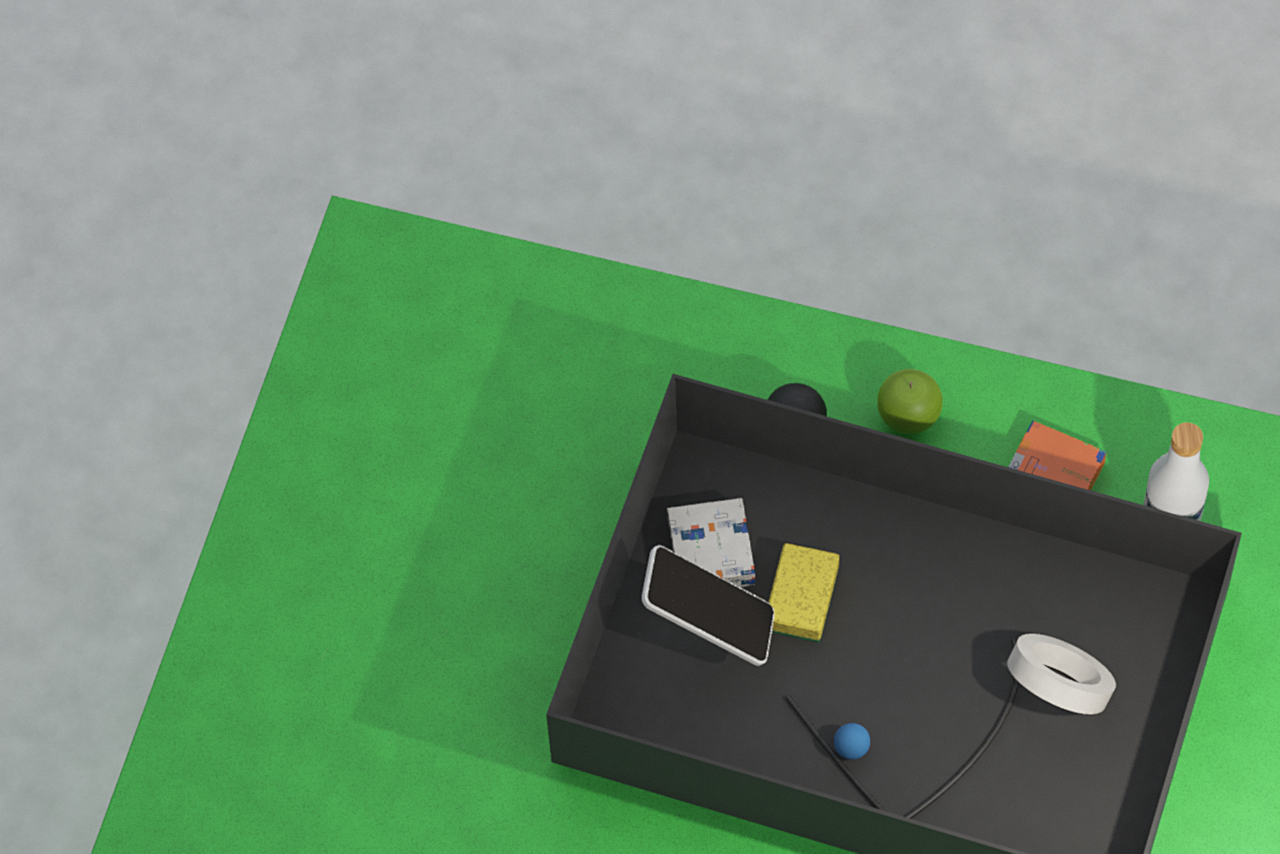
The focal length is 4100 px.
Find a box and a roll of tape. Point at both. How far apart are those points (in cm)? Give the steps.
Box: pixel (1058, 457), depth: about 425.5 cm
Roll of tape: pixel (1056, 685), depth: about 406.3 cm
Offset across the image: about 22.5 cm
Depth offset = 425.5 - 406.3 = 19.2 cm
Distance = sqrt(offset across the image^2 + depth offset^2) = sqrt(22.5^2 + 19.2^2) = 29.6 cm
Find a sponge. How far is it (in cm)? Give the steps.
Location: (803, 591)
Edge pixels: (790, 636), (812, 549)
Apparent span = sqrt((812 - 790)^2 + (636 - 549)^2) = 90 px
True span: about 9.6 cm
Depth = focal length * true span / apparent span = 4100 * 9.6 / 90 = 437.3 cm
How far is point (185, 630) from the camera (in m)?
4.216
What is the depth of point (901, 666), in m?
4.175
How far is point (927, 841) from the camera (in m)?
3.998
